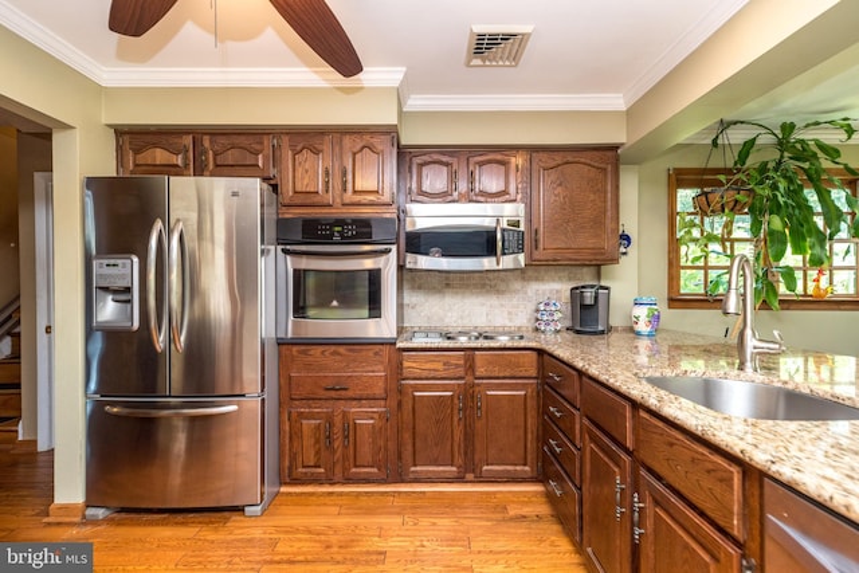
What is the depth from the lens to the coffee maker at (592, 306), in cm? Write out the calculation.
Edges: (590, 284), (590, 334)
Real size across the view: about 34.3 cm
Size in pixels = 334 - 284 = 50 px
Focal length: about 430 px
Distance from the camera = focal length * real size / size in pixels = 430 * 34.3 / 50 = 295.0 cm
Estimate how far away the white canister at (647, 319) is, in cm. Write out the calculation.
Edges: (646, 296), (646, 336)
Real size across the view: about 26.7 cm
Size in pixels = 336 - 296 = 40 px
Distance from the camera = focal length * real size / size in pixels = 430 * 26.7 / 40 = 287.0 cm
